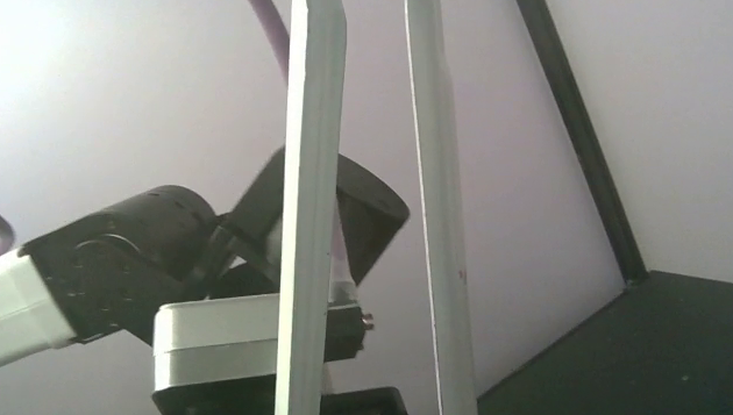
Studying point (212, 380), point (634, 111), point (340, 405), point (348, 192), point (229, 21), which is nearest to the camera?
point (212, 380)

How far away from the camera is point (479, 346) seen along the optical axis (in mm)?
797

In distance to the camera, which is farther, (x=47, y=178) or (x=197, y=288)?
(x=47, y=178)

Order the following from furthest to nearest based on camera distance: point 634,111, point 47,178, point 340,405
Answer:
point 634,111 → point 47,178 → point 340,405

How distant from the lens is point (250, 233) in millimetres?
235

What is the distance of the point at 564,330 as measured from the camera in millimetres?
850

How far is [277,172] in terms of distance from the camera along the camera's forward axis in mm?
227

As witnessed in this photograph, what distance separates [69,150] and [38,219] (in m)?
0.09

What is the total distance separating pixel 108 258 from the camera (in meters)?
0.23

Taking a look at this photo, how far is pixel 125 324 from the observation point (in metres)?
0.23

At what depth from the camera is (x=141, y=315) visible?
23.1cm

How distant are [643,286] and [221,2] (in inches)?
29.42

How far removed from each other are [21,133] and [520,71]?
69.9 centimetres

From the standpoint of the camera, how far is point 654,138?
724 mm

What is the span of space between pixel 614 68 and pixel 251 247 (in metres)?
0.68

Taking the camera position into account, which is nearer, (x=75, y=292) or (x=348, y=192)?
(x=348, y=192)

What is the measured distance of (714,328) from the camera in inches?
24.63

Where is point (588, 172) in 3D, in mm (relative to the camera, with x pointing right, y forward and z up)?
(372, 843, 58)

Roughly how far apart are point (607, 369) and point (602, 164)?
1.130 ft

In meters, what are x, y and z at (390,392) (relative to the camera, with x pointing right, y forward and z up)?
(0.009, 0.188, -0.069)

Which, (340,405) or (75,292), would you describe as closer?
(340,405)

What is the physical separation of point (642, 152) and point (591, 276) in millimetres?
231

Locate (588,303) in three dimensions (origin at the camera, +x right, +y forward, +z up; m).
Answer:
(0.383, 0.864, -0.167)
